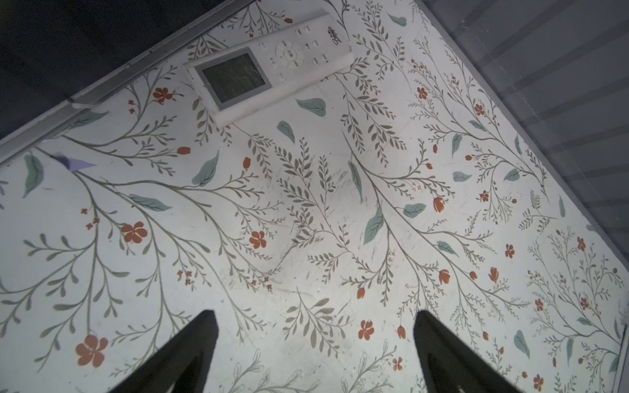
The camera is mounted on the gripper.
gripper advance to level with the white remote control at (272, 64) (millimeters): 165
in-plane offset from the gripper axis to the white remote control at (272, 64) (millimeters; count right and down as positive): (-38, -97)
